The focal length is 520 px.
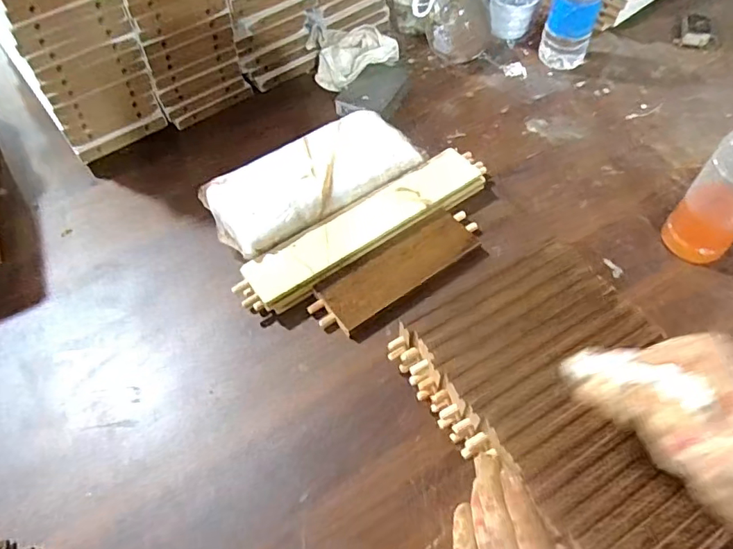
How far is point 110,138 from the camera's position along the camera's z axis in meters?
0.633

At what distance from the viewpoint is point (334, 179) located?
55.2 centimetres

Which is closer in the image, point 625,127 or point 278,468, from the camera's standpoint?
point 278,468

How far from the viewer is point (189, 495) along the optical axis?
0.430 m

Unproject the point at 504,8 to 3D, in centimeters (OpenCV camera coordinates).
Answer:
(19.6, -37.9, 74.0)

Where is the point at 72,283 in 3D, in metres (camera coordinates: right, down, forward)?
(-0.312, 0.009, 0.552)

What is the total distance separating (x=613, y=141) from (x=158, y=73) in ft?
1.846

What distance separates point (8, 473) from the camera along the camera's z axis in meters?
0.437

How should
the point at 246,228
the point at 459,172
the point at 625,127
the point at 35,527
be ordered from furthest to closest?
1. the point at 625,127
2. the point at 459,172
3. the point at 246,228
4. the point at 35,527

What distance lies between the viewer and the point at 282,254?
0.531 m

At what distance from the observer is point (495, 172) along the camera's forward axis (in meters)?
0.620

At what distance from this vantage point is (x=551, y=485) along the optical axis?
1.227ft

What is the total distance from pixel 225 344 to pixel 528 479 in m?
0.297

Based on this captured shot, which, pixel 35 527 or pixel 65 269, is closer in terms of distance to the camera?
pixel 35 527

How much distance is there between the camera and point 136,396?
480mm

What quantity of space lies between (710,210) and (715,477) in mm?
310

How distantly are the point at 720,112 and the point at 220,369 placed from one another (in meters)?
0.690

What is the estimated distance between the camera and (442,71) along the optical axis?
733 mm

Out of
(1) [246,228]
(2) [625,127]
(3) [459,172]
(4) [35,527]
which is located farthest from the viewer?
(2) [625,127]

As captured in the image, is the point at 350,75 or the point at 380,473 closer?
the point at 380,473

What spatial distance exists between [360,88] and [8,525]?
0.589 m

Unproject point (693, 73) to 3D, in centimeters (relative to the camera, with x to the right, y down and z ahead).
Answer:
(45.6, -28.1, 72.4)

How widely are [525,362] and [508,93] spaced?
43.2cm
